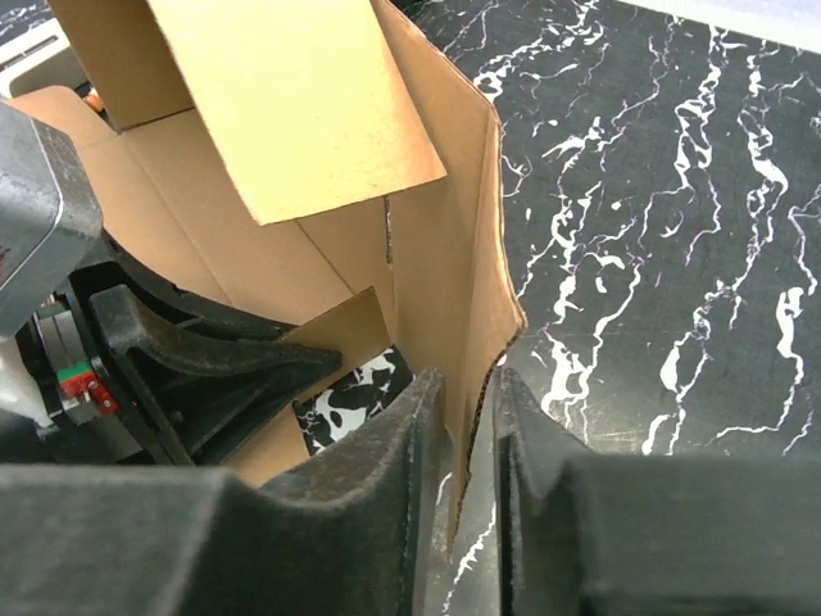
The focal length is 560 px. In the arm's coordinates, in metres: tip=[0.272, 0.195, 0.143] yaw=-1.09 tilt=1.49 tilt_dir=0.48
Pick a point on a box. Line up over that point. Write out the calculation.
Box: at (295, 166)
Going straight down, the gripper lands at: (465, 379)
Error right in the picture: about -0.042 m
Error up in the picture: about 0.038 m
Picture right, in the arm's axes = (cos(yaw), sin(yaw)) = (cos(-1.09), sin(-1.09)) = (0.462, -0.887)
Picture up, in the arm's axes = (-sin(yaw), cos(yaw)) = (0.887, 0.462)
Move = error right * picture right + error up * picture up = -0.042 * (0.462, -0.887) + 0.038 * (0.887, 0.462) = (0.014, 0.055) m
Goal = tip + move = (0.272, 0.195) + (0.014, 0.055) = (0.286, 0.250) m
Length of the move = sqrt(0.014^2 + 0.055^2) = 0.057 m
Lined up to begin with (within 0.02 m)? 0.057 >= 0.02, so no
